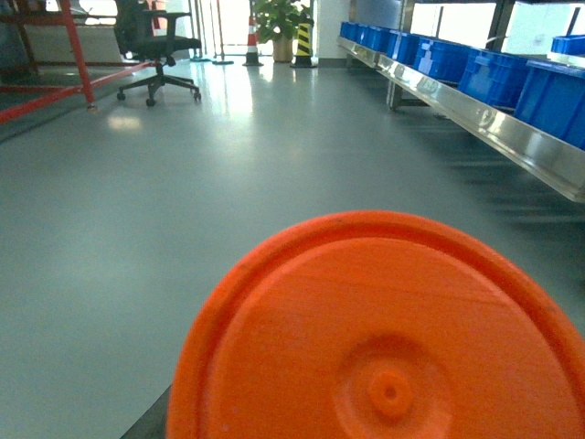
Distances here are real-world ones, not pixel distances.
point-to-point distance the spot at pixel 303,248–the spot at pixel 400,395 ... 4cm
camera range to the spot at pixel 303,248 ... 8cm
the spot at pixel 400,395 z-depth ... 7cm
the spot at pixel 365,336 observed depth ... 7cm
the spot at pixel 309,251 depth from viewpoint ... 8cm
